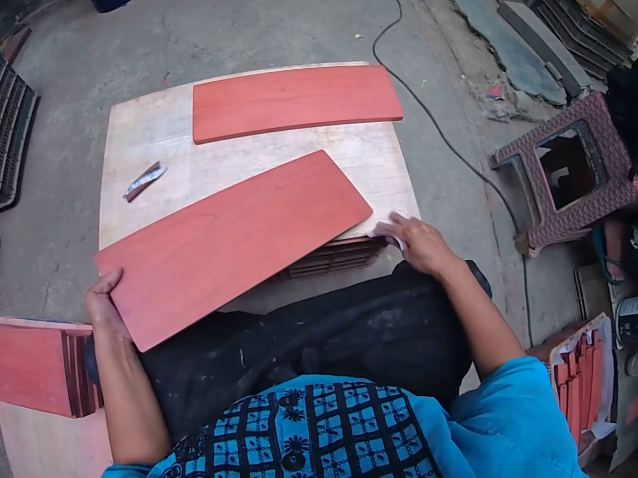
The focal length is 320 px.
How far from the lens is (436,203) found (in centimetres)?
92.5

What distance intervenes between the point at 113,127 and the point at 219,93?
0.843ft

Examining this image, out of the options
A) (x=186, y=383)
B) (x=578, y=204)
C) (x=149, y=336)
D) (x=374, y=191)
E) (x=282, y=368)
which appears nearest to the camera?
(x=149, y=336)

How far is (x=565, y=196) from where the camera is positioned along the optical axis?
3.122 ft

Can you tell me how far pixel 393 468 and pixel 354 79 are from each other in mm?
644

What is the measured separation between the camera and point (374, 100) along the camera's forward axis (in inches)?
23.02

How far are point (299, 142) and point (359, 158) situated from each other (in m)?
0.116

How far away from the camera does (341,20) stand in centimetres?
109.5

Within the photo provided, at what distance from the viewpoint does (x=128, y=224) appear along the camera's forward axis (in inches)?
20.64

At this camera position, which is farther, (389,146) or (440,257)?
(389,146)

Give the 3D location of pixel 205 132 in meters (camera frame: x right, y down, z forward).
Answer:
(-0.214, -0.208, 0.565)

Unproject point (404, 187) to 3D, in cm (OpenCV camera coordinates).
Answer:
(15.9, -9.5, 57.4)

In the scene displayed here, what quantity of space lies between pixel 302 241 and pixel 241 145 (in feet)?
0.780

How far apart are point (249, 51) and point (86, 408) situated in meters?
1.210

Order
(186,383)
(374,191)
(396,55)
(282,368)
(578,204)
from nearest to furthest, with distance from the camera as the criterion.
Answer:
(186,383)
(282,368)
(374,191)
(578,204)
(396,55)

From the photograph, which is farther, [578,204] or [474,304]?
[578,204]

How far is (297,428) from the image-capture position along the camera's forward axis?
24.3cm

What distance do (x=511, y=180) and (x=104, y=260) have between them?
1.158 m

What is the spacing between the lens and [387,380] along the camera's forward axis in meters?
0.447

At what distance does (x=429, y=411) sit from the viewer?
0.225m

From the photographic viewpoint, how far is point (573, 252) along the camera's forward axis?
982 mm

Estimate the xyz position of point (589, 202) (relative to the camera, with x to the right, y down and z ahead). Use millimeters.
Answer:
(709, -101, 608)
